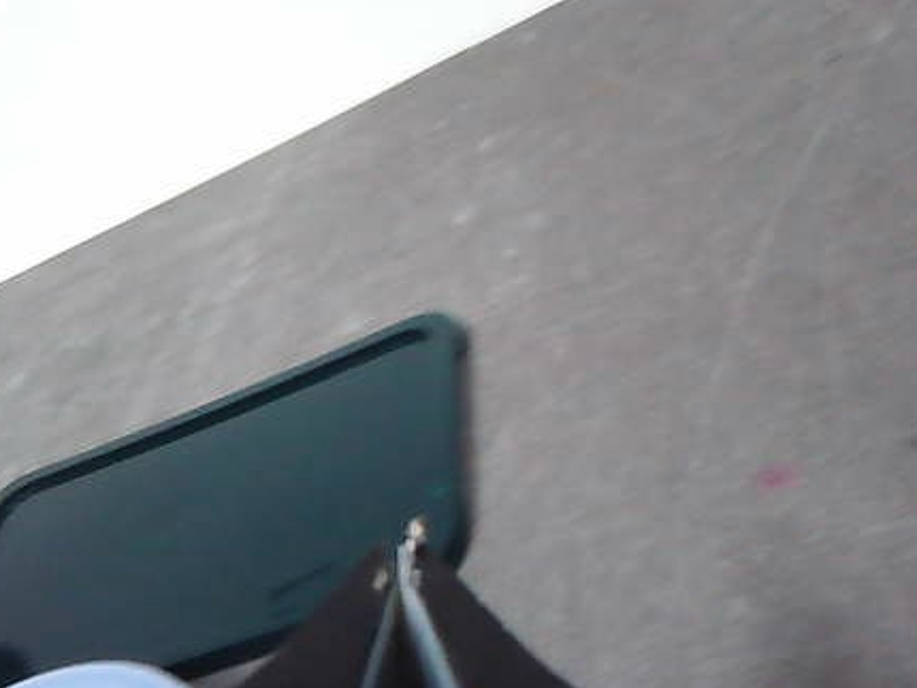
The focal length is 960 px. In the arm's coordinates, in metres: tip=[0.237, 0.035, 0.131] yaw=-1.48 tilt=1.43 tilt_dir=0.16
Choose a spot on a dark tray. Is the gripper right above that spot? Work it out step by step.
Dark tray: pixel (214, 525)
Spot straight below the gripper: below the image
Offset right in the image ≈ -0.130 m
Offset up in the image ≈ 0.207 m
Image right, in the arm's axes = (cos(yaw), sin(yaw)) = (cos(-1.48), sin(-1.48)) = (0.091, -0.996)
Image up, in the arm's axes = (-sin(yaw), cos(yaw)) = (0.996, 0.091)
Move = offset right * image right + offset up * image up = -0.130 * (0.091, -0.996) + 0.207 * (0.996, 0.091) = (0.194, 0.148) m
New position = tip + move = (0.237, 0.035) + (0.194, 0.148) = (0.431, 0.183) m
Length of the move = sqrt(0.194^2 + 0.148^2) = 0.244 m
Lined up (within 0.02 m)? 0.244 >= 0.02, so no
